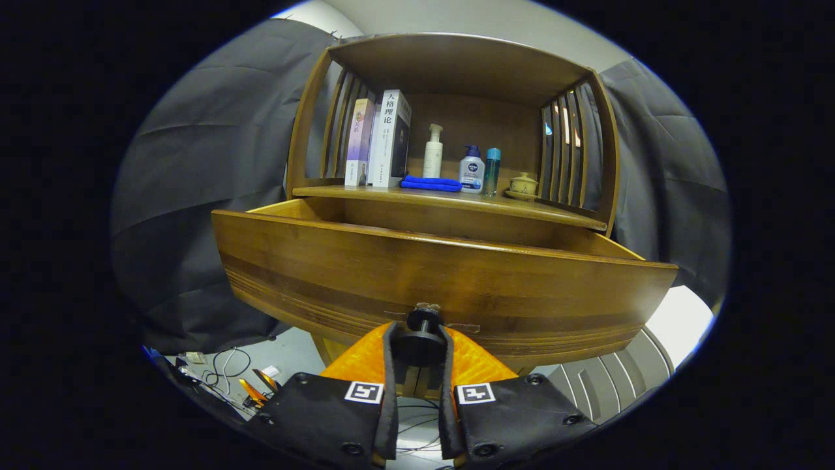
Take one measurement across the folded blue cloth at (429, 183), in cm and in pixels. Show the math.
Actual size ≈ 13.2 cm
Opposite edges: (401, 182), (462, 186)
Size in pixels = √((462 − 401)² + (186 − 182)²) = 61 px
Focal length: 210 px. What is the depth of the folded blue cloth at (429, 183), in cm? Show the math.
Distance from the camera = focal length × actual size / size in pixels = 210 × 13.2 / 61 = 45.4 cm
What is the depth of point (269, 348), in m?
0.67
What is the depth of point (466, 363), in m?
0.09
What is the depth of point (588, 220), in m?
0.26
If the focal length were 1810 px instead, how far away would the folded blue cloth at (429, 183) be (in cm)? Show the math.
Distance from the camera = focal length × actual size / size in pixels = 1810 × 13.2 / 61 = 391.7 cm
